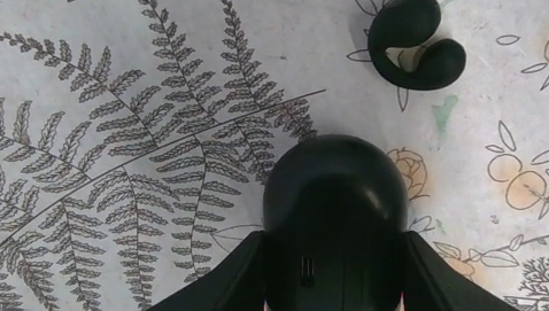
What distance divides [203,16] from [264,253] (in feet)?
0.218

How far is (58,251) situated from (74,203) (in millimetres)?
19

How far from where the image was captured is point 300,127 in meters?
0.145

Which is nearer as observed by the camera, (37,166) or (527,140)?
(527,140)

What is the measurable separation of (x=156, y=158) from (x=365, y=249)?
0.069 metres

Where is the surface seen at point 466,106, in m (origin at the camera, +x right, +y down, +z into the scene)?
(0.055, -0.014, 0.135)

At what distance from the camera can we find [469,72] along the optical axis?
0.434 ft

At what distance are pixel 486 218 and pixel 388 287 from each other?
40 mm

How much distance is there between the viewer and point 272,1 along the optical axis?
0.136 m

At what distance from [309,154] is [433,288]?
50 millimetres

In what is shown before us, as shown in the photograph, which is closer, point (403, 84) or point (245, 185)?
point (403, 84)

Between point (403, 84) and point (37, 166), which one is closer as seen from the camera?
point (403, 84)

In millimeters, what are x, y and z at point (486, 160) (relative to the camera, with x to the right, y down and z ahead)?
(62, 1, 138)

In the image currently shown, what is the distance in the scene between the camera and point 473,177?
0.140m

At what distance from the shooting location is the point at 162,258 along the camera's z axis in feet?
0.542

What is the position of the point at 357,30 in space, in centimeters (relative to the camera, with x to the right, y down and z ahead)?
(2.3, -3.4, 13.4)

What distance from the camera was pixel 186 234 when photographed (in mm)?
161

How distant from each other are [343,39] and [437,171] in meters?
0.047

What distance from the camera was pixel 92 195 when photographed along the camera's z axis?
0.162 meters

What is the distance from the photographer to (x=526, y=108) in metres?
0.132

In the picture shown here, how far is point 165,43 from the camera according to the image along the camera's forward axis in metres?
0.144
